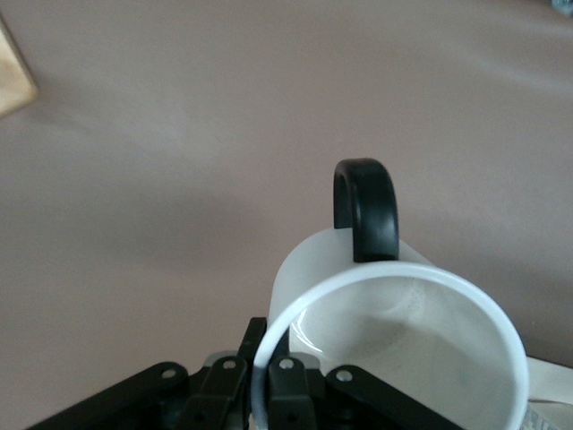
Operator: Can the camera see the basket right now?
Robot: No
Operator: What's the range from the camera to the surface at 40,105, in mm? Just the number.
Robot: 429
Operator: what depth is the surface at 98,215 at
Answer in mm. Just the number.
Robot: 441
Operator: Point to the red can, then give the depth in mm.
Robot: Not in view
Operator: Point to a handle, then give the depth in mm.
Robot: 365,209, 117 millimeters
